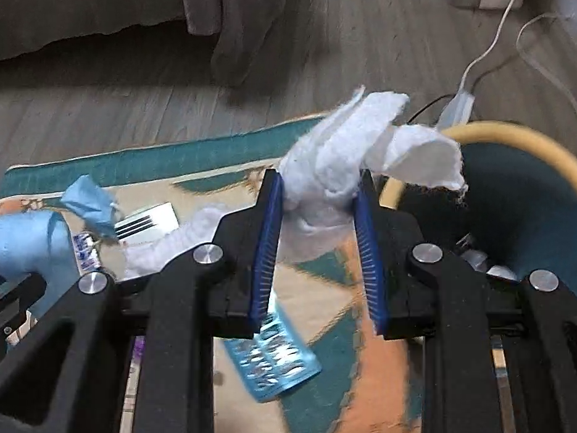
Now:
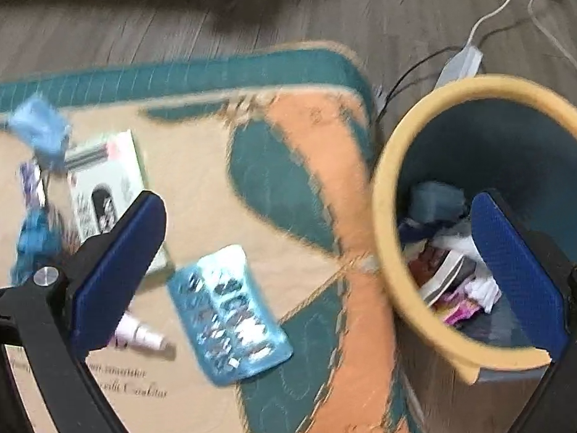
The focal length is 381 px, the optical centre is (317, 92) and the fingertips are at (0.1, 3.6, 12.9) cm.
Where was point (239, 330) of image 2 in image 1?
[275, 353]
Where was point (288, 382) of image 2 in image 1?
[319, 393]
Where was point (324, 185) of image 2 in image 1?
[334, 232]
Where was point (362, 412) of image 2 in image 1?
[383, 413]
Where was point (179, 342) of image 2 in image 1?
[226, 369]
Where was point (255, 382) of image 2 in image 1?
[291, 395]
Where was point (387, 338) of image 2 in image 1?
[399, 350]
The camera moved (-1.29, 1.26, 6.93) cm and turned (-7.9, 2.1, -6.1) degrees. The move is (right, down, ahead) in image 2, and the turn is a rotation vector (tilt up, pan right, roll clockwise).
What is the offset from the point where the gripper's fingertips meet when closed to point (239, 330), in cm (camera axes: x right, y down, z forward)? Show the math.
Same point in image 1: (275, 353)
Lens distortion: too large to triangulate
Depth ≈ 22.4 cm
Right of the camera ≈ -5.5 cm
Down from the camera ≈ 16.7 cm
Offset = (right, down, depth) - fingertips = (-5.5, 16.7, 22.4) - (0.1, 3.6, 12.9) = (-5.6, 13.1, 9.5) cm
If I closed now, would that point be between the fingertips? no
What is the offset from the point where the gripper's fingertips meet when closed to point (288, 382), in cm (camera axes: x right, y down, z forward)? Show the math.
Same point in image 1: (319, 393)
Lens distortion: too large to triangulate
Depth ≈ 20.6 cm
Right of the camera ≈ -2.0 cm
Down from the camera ≈ 20.0 cm
Offset = (right, down, depth) - fingertips = (-2.0, 20.0, 20.6) - (0.1, 3.6, 12.9) = (-2.1, 16.4, 7.7) cm
If I closed now, would that point be between the fingertips? no
